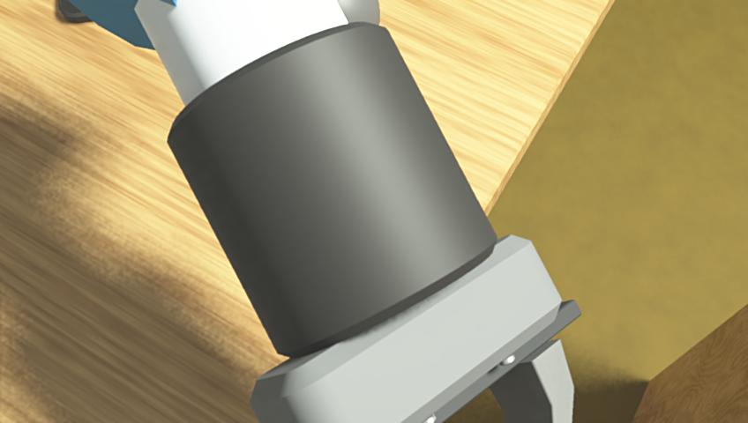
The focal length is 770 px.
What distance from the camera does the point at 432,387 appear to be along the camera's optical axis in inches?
8.10

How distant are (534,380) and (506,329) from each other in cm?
2.3

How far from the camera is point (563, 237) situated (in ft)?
3.855

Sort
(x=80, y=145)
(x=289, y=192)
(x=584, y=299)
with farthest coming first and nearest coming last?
(x=584, y=299) > (x=80, y=145) > (x=289, y=192)

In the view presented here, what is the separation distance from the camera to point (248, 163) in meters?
0.197

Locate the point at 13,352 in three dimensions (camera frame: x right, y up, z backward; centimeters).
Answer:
(-16.4, -6.4, -34.9)

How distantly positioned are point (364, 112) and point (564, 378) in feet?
0.350

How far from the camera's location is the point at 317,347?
20.3 centimetres

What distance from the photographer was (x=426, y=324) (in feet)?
0.690

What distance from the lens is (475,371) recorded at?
216 millimetres

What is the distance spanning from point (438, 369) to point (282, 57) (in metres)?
0.092

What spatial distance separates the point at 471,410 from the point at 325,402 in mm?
906

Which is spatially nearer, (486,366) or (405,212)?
(405,212)

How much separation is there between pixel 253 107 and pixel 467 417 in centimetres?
92.4

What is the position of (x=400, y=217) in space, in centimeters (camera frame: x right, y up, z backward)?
(0.7, -0.1, -19.6)

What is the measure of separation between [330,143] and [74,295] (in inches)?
8.63

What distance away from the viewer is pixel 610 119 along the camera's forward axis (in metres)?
1.273

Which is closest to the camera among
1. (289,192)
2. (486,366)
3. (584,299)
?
(289,192)

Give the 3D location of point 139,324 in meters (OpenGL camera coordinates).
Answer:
(-0.108, -0.052, -0.355)

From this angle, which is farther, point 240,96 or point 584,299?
point 584,299

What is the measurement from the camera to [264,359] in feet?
1.143

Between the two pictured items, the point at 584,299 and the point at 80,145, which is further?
the point at 584,299

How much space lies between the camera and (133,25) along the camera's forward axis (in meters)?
0.233
